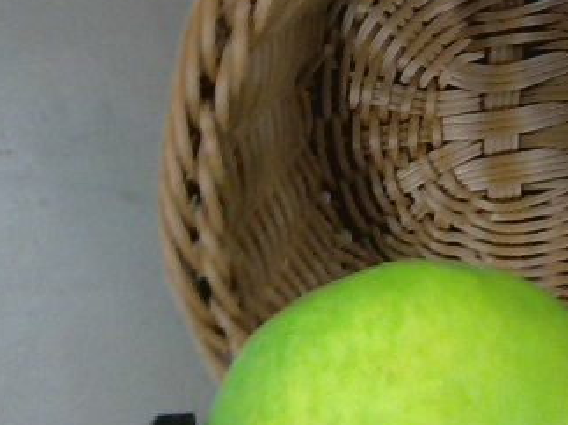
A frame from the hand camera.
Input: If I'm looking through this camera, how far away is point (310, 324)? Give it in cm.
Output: Approximately 15.4 centimeters.
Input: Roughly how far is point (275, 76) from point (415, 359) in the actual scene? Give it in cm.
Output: Approximately 10.0 centimeters.
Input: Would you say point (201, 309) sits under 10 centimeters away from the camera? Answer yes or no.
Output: No.
